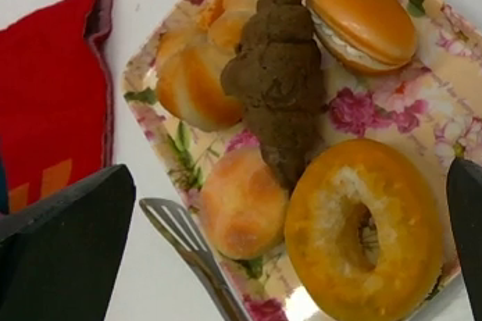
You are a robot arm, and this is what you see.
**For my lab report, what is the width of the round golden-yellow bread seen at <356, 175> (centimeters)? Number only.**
8.4

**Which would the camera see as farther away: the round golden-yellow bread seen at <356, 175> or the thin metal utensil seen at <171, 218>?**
thin metal utensil

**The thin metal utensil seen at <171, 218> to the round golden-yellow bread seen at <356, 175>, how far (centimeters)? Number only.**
17.3

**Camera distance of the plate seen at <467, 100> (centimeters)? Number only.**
31.1

